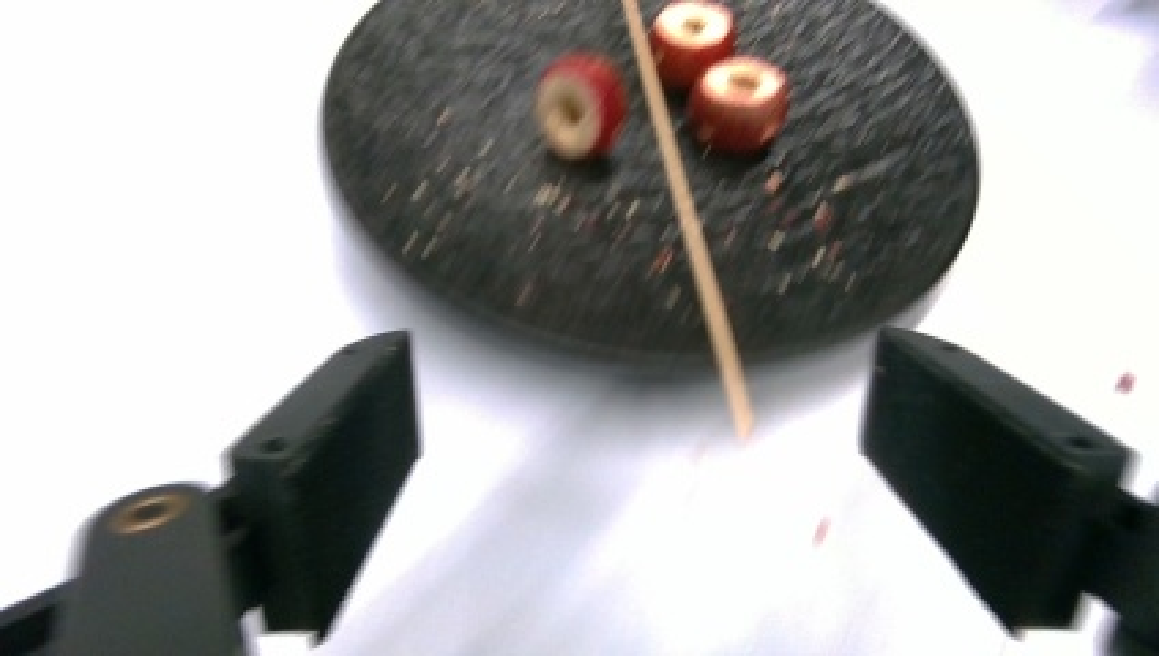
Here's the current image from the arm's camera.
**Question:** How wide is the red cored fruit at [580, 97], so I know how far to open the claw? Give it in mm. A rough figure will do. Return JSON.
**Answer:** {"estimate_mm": 28}

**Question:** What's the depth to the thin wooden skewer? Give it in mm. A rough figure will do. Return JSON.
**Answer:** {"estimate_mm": 166}

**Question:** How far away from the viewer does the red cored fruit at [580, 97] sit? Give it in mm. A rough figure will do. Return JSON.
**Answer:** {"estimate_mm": 177}

